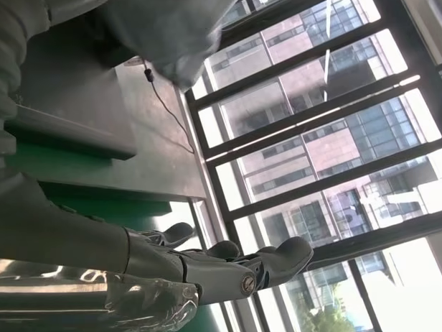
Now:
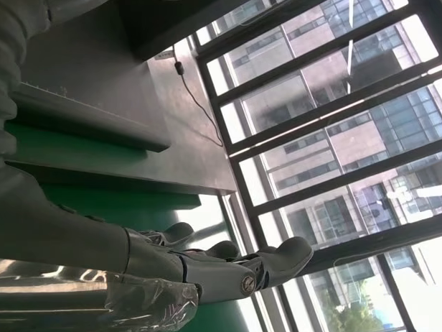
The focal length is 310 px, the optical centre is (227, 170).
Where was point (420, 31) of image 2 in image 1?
[391, 44]
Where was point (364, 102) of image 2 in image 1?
[339, 110]
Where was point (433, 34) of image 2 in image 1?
[402, 49]
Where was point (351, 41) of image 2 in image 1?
[328, 50]
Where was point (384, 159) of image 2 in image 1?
[357, 166]
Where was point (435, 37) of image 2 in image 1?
[405, 51]
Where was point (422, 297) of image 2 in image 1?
[391, 300]
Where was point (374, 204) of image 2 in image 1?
[348, 209]
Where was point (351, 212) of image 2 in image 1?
[326, 217]
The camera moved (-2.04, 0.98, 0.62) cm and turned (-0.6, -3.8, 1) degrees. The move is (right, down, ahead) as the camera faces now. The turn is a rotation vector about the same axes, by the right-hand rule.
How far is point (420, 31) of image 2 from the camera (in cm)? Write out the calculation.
Match in image 1: (391, 44)
Lens distortion: small
With the camera's turn undone = (391, 44) rotated by (0.6, 3.8, -1) degrees = (417, 32)
Parallax in x = 417 - 420 = -3 px, too small to triangulate
Estimated depth: about 257.1 cm
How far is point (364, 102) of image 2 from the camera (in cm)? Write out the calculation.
Match in image 1: (339, 110)
Lens distortion: small
With the camera's turn undone = (339, 110) rotated by (0.6, 3.8, -1) degrees = (362, 103)
Parallax in x = 362 - 364 = -2 px, too small to triangulate
Estimated depth: about 272.3 cm
